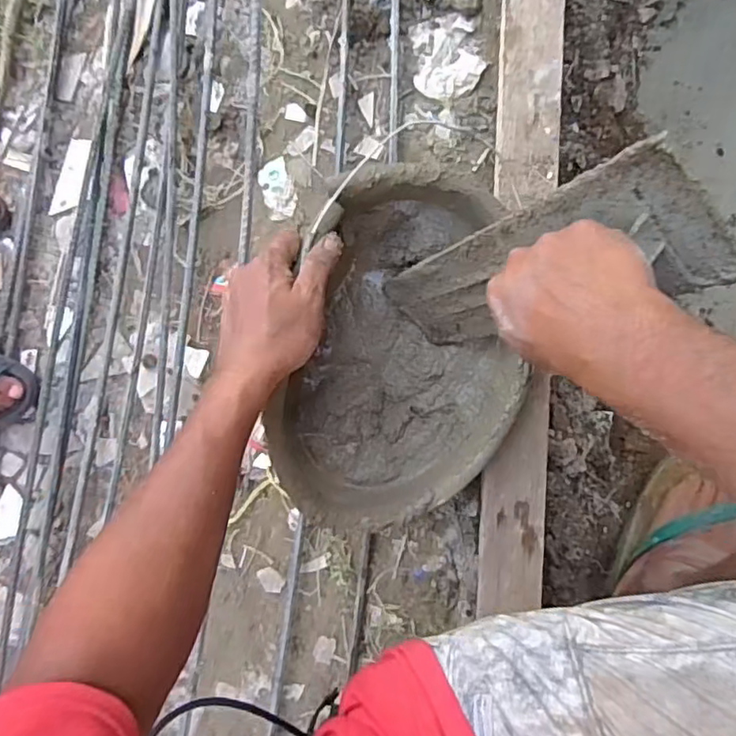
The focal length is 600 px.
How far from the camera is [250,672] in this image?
30.65 inches

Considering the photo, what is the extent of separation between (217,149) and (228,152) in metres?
0.015

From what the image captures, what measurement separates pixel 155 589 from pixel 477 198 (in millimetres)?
390

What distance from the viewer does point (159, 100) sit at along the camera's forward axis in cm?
84.1

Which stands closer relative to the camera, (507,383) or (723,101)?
(507,383)

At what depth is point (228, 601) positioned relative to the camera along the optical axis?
0.789 meters

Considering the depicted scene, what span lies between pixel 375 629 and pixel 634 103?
0.747 meters

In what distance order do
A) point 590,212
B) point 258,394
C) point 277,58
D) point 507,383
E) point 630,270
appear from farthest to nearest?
point 277,58
point 507,383
point 258,394
point 590,212
point 630,270

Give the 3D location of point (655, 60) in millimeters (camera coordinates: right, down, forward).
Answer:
(386, -412, 760)

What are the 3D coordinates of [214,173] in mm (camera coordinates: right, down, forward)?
(-211, -270, 824)

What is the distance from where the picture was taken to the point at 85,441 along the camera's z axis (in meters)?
0.833

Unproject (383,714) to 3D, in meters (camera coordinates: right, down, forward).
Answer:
(0.011, 0.242, 0.434)

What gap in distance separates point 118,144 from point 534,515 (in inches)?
29.23

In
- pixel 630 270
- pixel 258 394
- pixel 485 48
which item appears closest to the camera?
pixel 630 270

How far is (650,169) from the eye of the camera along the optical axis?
0.342m

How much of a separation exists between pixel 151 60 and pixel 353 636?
817 millimetres

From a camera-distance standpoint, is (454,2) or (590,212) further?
(454,2)

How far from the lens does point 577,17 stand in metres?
0.700

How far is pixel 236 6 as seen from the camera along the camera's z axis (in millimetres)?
832

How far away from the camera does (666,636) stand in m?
0.351

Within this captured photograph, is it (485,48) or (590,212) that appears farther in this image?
(485,48)

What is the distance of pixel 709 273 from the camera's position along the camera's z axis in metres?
0.374

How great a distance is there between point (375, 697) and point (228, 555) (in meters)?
0.390
